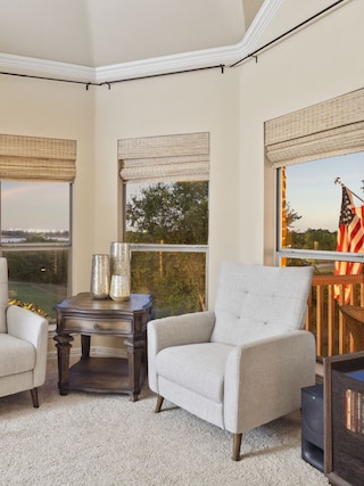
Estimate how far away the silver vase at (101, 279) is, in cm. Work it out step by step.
Endpoints: (101, 253), (99, 299)
Actual size ~ 36.6 cm
Size in the image = sqrt((101 - 99)**2 + (299 - 253)**2) = 46 px
Focal length ~ 440 px
Distance = focal length * actual size / size in the image = 440 * 36.6 / 46 = 350.1 cm
